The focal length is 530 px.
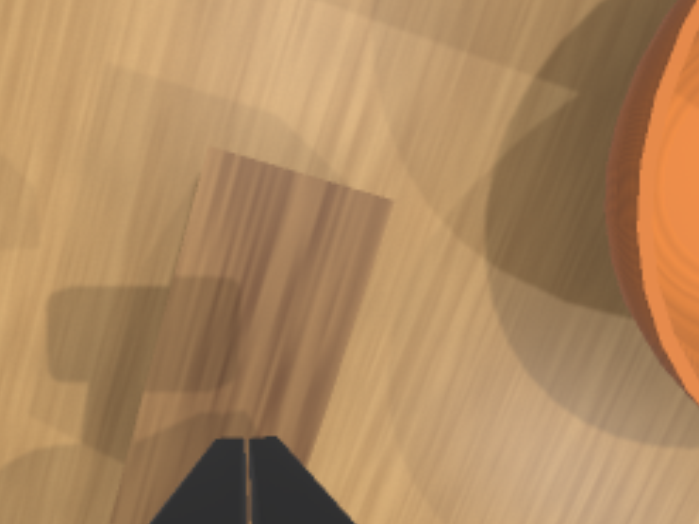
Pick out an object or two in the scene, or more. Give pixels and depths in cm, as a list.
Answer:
- block [250, 321]: 12.1 cm

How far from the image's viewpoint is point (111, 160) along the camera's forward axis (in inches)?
5.26

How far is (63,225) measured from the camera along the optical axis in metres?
0.132

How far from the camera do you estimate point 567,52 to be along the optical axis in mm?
161

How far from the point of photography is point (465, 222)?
16.0 cm

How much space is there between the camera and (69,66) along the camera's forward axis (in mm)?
128

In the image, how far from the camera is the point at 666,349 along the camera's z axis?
12.3 centimetres

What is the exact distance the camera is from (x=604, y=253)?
0.172 m
